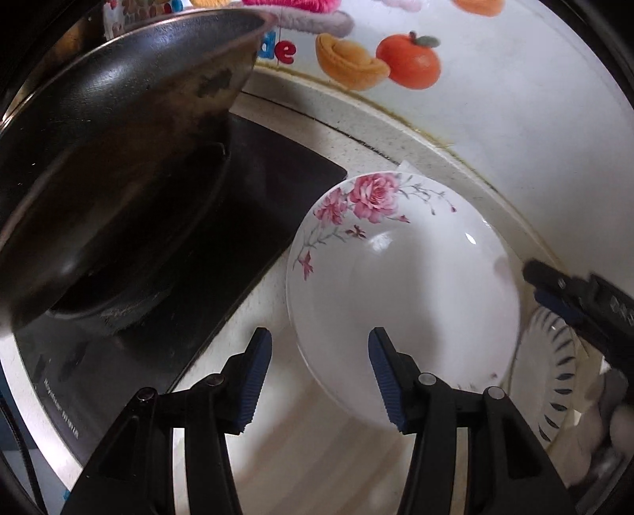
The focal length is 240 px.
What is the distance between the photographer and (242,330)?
17.8 centimetres

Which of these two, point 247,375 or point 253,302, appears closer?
point 247,375

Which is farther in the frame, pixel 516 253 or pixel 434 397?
pixel 516 253

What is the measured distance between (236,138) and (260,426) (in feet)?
0.913

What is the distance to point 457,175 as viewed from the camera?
8.26 inches

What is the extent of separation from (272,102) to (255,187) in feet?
0.512

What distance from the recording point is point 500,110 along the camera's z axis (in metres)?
0.136

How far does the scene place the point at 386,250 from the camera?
200 millimetres

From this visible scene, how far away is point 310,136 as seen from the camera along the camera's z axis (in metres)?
0.245

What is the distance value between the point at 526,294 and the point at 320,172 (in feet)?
0.929

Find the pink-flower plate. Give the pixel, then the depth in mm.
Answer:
(400,293), 192 mm

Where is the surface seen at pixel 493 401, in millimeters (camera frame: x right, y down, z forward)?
(60, 46, 58)

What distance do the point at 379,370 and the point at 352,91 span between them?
0.261 meters

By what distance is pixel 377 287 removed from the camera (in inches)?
7.47

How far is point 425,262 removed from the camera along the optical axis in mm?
201

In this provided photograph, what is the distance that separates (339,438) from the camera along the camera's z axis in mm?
166

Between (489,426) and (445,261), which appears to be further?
(445,261)

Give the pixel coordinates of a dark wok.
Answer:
(111, 150)

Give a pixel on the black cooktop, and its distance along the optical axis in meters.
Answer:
(253, 221), 0.198 meters

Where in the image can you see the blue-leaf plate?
[555, 380]

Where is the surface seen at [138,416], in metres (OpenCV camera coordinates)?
(-0.059, 0.048, 0.051)
